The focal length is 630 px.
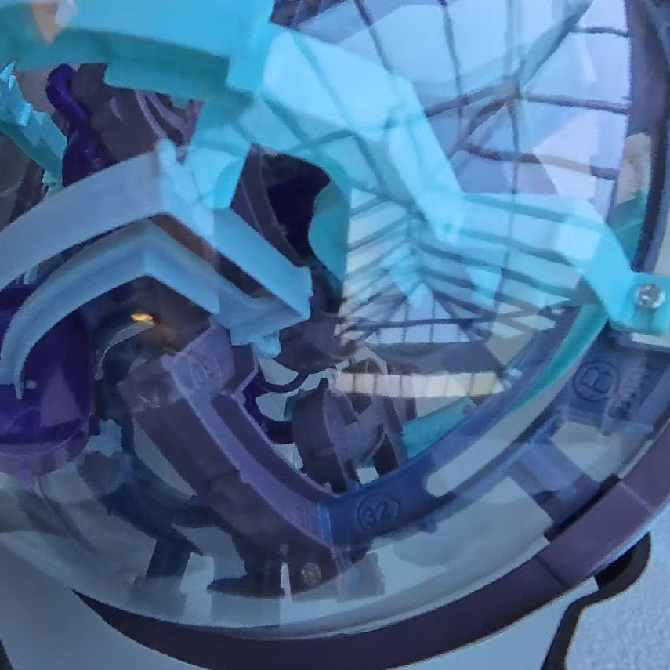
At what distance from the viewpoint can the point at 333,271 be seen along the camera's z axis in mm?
83

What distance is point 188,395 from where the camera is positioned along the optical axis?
8.0cm

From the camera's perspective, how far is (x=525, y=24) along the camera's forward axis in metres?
0.086

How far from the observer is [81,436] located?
3.35 inches

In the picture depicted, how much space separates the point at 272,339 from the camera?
83 millimetres

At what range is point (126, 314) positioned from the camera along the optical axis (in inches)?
3.27

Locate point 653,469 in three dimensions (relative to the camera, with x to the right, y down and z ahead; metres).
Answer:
(0.042, 0.019, 0.086)

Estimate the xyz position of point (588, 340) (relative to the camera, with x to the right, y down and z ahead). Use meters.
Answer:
(0.032, 0.002, 0.086)

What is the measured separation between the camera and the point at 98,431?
8.4cm

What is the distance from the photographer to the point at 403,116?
0.081 meters

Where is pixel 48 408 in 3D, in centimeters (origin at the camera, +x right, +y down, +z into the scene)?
(-4.1, 1.1, 8.5)

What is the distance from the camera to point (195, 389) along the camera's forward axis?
0.080m

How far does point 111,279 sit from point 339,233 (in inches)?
1.14
